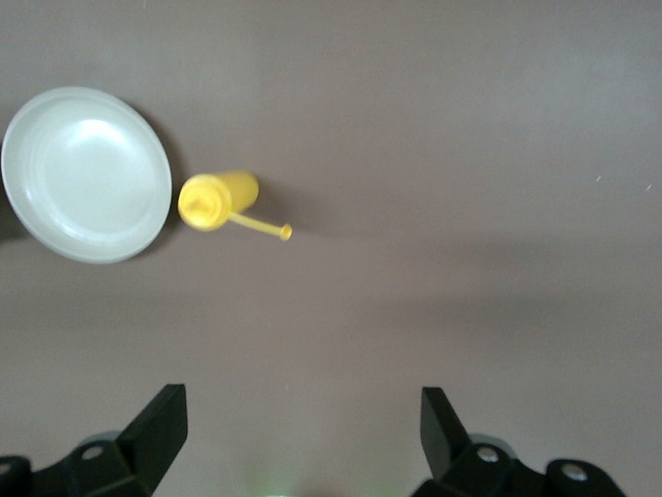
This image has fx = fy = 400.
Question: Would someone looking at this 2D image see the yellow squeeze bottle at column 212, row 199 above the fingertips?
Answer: Yes.

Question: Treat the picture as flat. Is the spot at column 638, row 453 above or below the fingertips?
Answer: In the picture, the spot at column 638, row 453 is below the fingertips.

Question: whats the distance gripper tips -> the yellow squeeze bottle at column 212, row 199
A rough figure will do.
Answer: It's 24 cm.

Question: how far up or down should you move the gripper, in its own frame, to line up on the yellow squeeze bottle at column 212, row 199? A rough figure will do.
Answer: Shift 8 cm up.

